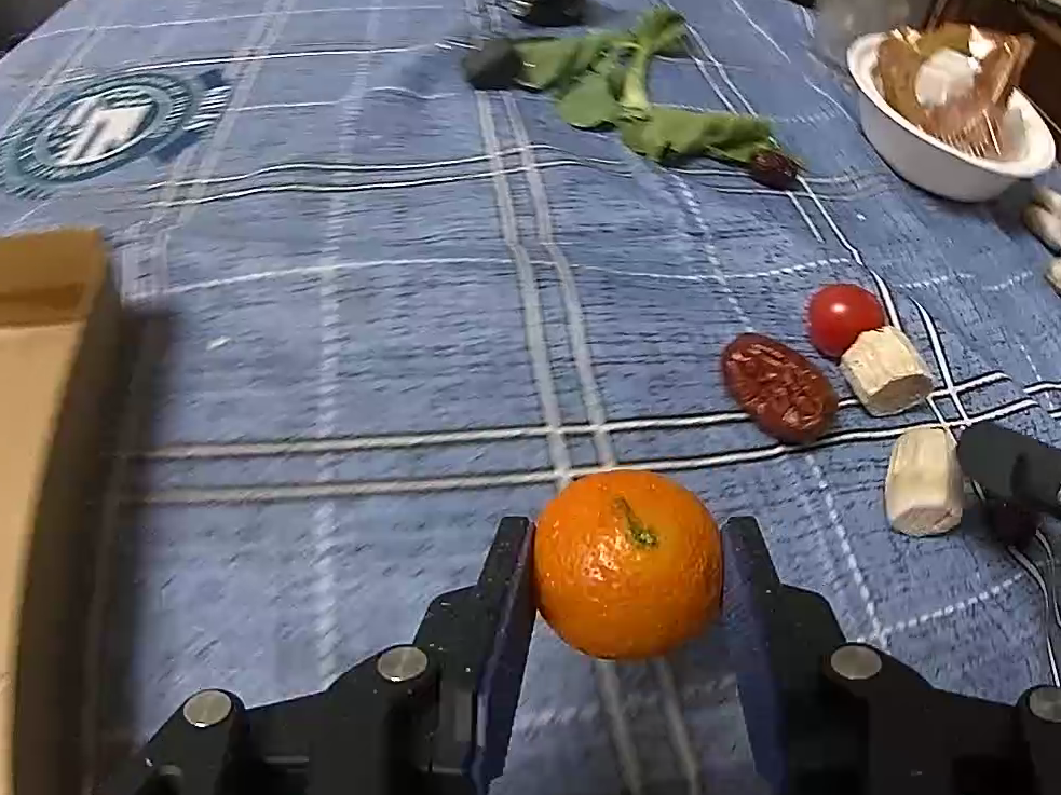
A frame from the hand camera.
Question: Would it be correct to say the orange located at (x=629, y=553) sits farther from the lens than the wrinkled red date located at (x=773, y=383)?
Answer: no

Question: If a horizontal line swept down the image from its top edge, which would it touch first, the wrinkled red date or the orange located at (x=629, y=553)?
Answer: the wrinkled red date

Question: If the items were numbered upward starting from the bottom of the picture, which of the wrinkled red date or the orange located at (x=629, y=553) gets the larger number?
Answer: the wrinkled red date

Question: To push the wrinkled red date off the nearer of the photo's left and right edges, which side of it do I poke, right or left?
Answer: left

